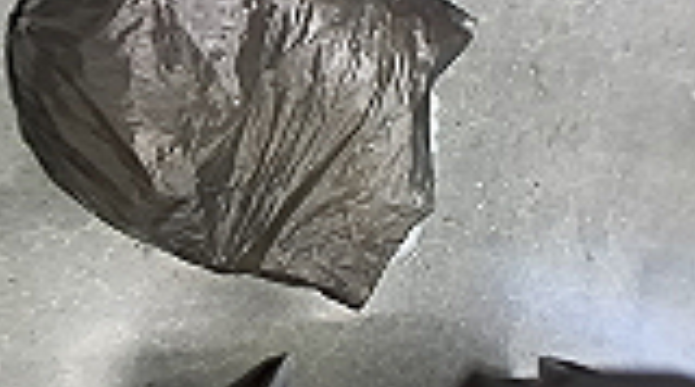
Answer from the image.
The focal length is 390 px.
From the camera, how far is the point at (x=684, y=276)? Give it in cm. 100.1cm
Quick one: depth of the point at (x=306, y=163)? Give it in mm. 223mm
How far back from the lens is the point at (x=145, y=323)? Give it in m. 0.449m
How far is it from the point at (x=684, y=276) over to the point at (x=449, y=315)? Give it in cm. 77.1cm
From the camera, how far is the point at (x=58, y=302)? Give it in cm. 41.1cm
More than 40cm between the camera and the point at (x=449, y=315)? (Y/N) Y
